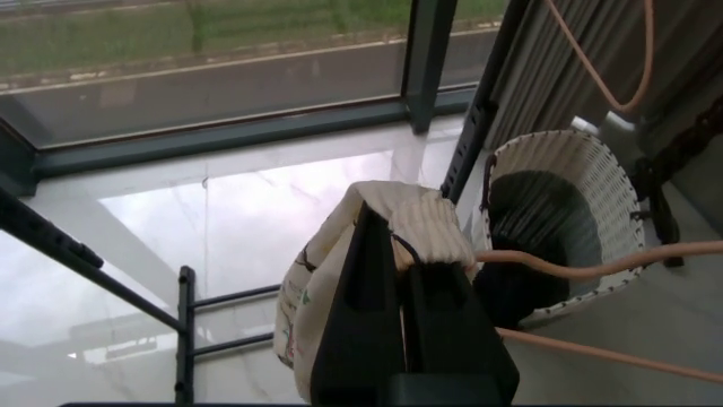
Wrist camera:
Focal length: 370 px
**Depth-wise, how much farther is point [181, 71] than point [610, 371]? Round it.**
20 centimeters

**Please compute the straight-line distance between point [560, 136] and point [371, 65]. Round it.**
74 centimeters

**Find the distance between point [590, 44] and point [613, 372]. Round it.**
97 centimeters

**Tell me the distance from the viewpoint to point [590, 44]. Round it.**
110 centimeters

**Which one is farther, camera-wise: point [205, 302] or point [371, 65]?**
Point [371, 65]

